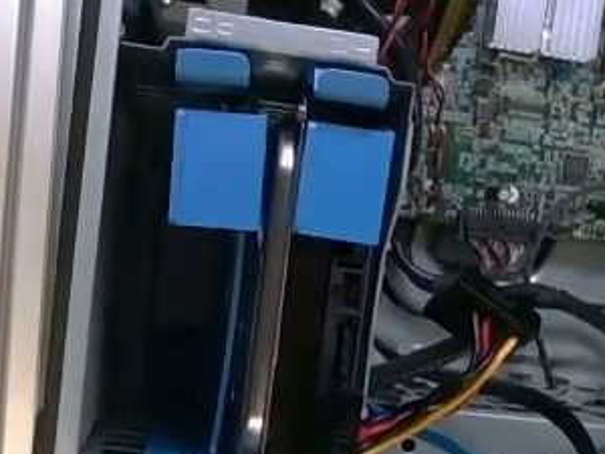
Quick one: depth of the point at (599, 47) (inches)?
13.5 in
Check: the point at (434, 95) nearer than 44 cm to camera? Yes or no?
yes
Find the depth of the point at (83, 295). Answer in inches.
6.7 in
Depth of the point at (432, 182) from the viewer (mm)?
332 mm
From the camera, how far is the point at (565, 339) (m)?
0.353 m
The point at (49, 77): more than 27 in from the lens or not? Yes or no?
no
